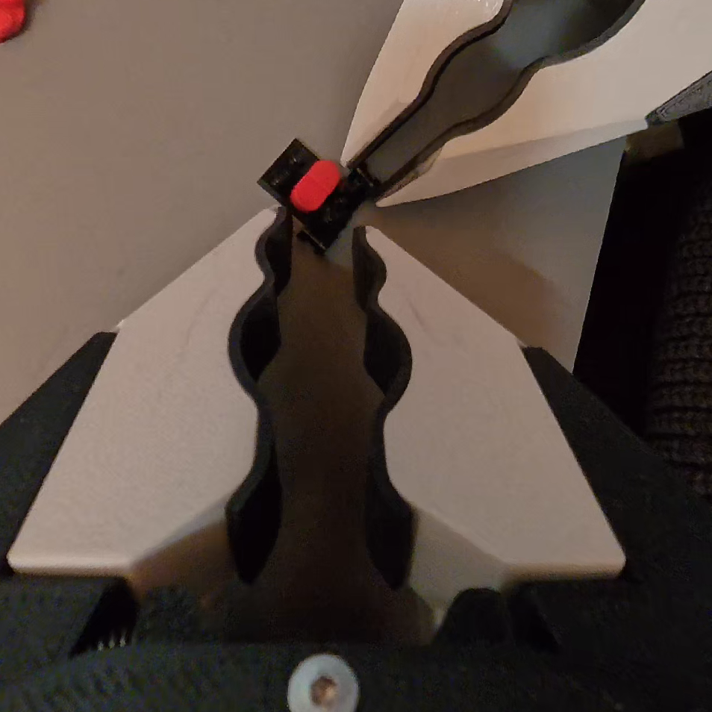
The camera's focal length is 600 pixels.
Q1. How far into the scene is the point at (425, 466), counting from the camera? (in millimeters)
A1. The point at (425, 466) sits about 77 millimeters away.

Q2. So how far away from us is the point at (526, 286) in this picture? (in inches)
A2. It's 7.2 inches away.

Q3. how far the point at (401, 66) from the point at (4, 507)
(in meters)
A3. I get 0.114 meters.

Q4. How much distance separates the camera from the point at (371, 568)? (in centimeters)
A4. The camera is 15.2 centimeters from the point at (371, 568).

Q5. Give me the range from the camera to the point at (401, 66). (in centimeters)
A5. Close to 13.0 centimeters.

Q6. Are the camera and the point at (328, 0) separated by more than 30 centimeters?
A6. No.

